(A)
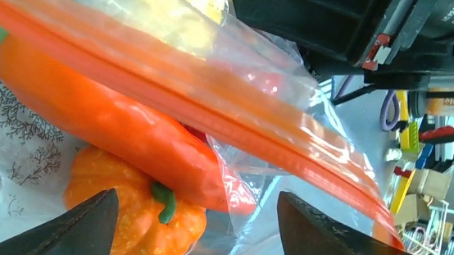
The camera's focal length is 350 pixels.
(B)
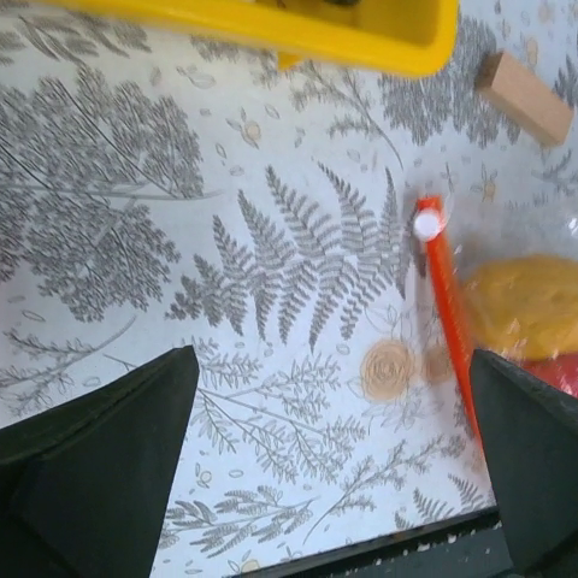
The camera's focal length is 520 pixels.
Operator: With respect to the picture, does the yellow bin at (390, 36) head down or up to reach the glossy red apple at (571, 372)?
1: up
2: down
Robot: 2
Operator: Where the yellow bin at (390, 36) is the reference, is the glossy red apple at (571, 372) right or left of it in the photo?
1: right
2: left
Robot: 1
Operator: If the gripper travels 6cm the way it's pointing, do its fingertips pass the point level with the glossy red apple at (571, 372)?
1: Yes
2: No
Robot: 2
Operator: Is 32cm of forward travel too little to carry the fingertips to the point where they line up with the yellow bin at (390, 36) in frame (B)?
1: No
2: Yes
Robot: 1
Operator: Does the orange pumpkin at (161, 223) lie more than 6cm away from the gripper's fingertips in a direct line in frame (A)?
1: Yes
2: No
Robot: 2
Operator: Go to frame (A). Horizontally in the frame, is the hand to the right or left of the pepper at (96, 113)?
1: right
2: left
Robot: 1
